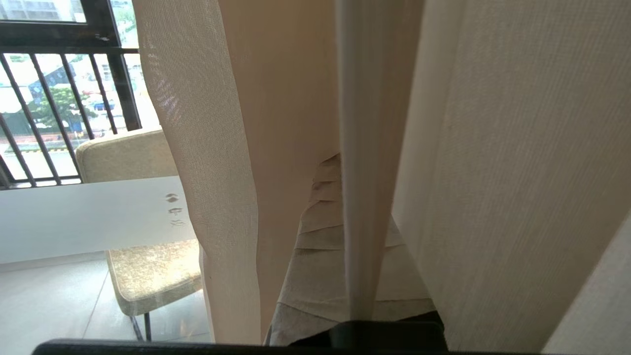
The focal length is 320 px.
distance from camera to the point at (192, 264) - 1.2 m.
